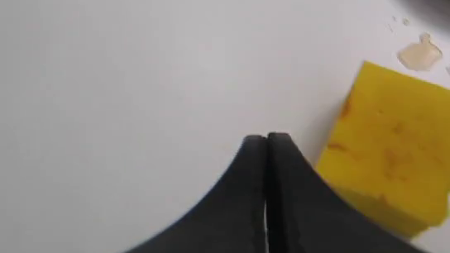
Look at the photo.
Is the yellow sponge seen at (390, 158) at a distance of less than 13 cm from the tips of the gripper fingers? No
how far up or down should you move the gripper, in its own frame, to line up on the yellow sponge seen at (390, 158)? Down 10.5 cm
